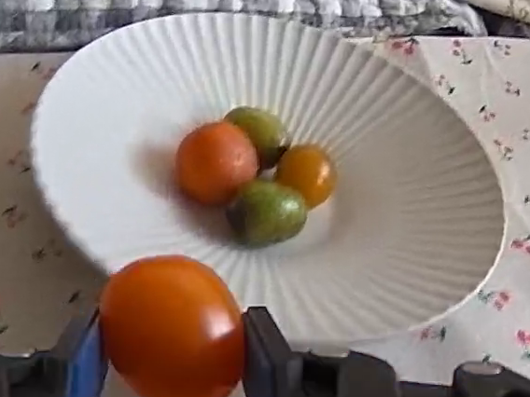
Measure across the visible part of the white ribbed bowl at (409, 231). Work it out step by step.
Real size ≈ 21.0 cm
Edge pixels: (46, 86), (495, 258)
Size in pixels = √((495 − 46)² + (258 − 86)²) = 481 px
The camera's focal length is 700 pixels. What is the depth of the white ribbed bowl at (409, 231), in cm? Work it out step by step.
Depth = focal length × real size / size in pixels = 700 × 21.0 / 481 = 30.6 cm
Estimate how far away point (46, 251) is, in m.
0.289
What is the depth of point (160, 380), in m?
0.136
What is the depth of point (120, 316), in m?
0.140
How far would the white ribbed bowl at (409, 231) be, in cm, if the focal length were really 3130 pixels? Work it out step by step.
Depth = focal length × real size / size in pixels = 3130 × 21.0 / 481 = 136.7 cm
